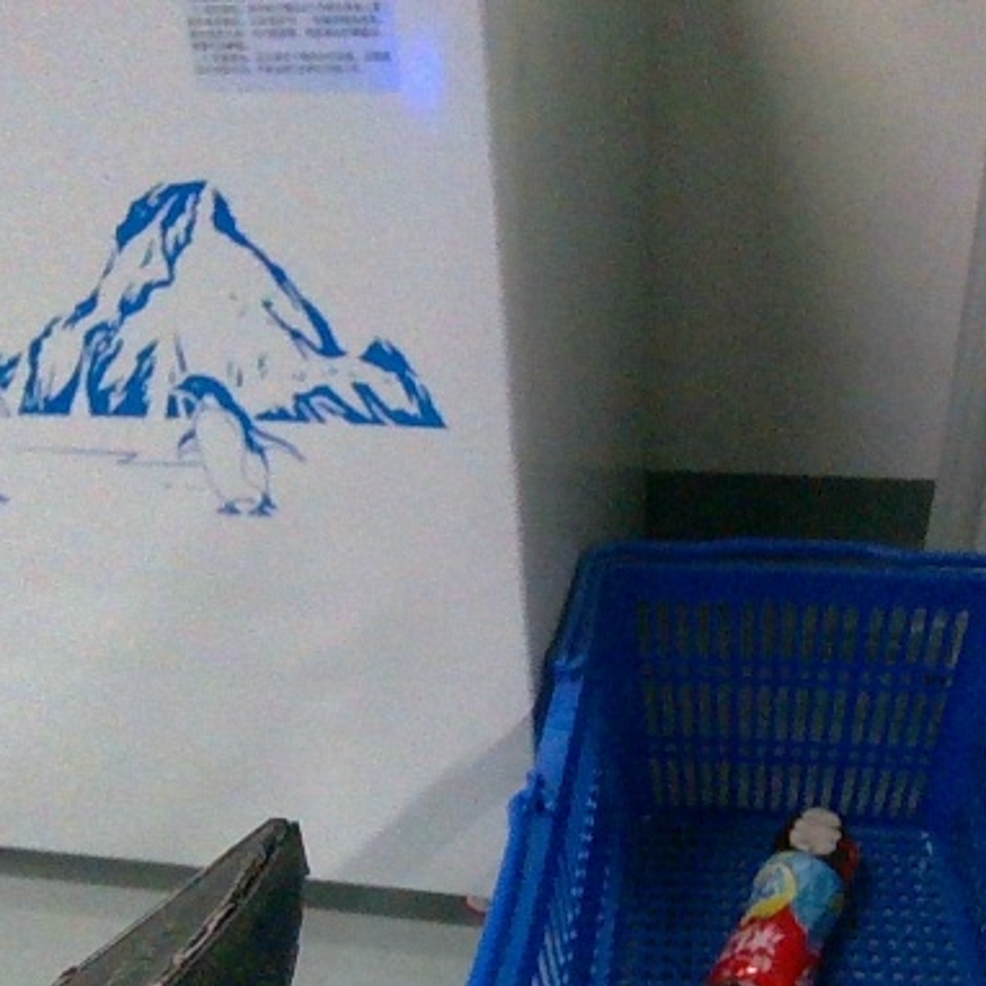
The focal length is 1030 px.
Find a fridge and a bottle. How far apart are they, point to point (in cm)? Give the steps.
Fridge: pixel (225, 311), depth ≈ 51.7 cm
Bottle: pixel (760, 982), depth ≈ 66.3 cm
Gap in the image plane ≈ 48.4 cm
Depth gap = 66.3 - 51.7 = 14.6 cm
Distance = √(gap in the image plane² + depth gap²) = √(48.4² + 14.6²) = 50.6 cm
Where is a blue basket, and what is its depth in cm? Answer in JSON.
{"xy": [729, 703], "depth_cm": 80.0}
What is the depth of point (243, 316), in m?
0.518
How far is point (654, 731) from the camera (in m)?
0.808
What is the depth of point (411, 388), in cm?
53.1
